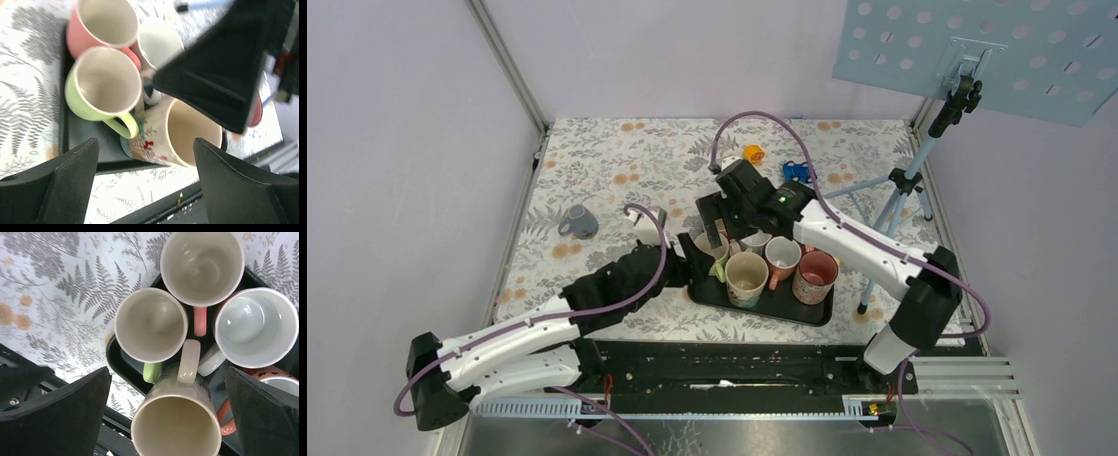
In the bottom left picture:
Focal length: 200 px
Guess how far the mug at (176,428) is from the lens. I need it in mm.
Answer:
It's roughly 252 millimetres from the lens.
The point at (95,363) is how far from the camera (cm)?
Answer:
Somewhere near 36.3 centimetres.
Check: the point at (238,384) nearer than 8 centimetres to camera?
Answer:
Nope
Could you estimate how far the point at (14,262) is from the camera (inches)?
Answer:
About 14.0 inches.
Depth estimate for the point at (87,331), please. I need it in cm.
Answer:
Depth: 35.3 centimetres.
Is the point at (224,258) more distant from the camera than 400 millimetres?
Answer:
Nope
